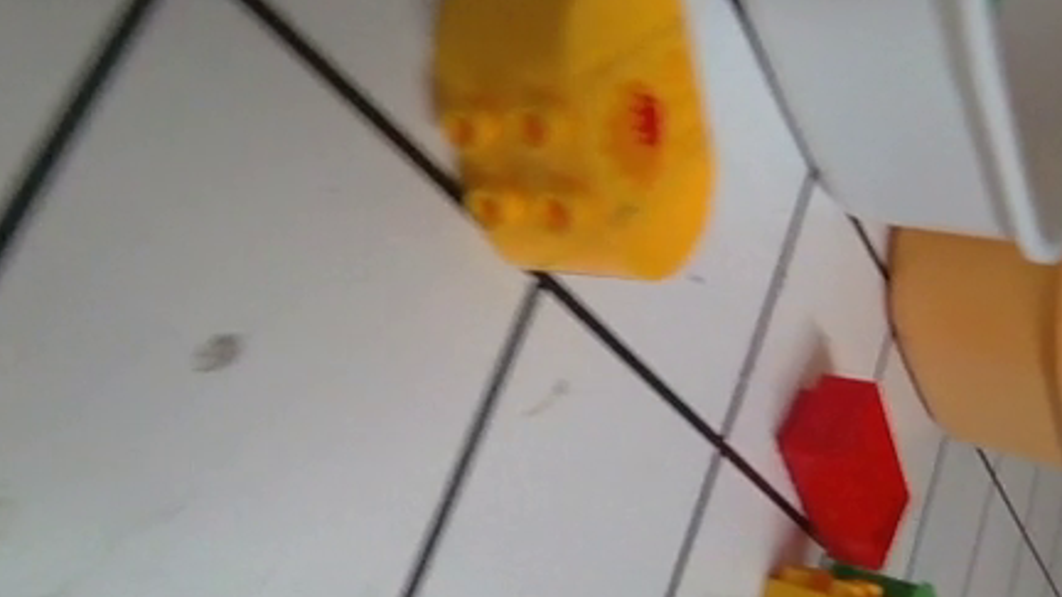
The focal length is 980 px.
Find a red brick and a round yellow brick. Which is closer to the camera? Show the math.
Red brick: at (846, 468), depth: about 29.3 cm
Round yellow brick: at (576, 104), depth: about 16.1 cm
Comparison: 16.1 < 29.3
Closer: round yellow brick
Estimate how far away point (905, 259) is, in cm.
35.1
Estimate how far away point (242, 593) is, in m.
0.158
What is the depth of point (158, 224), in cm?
14.0
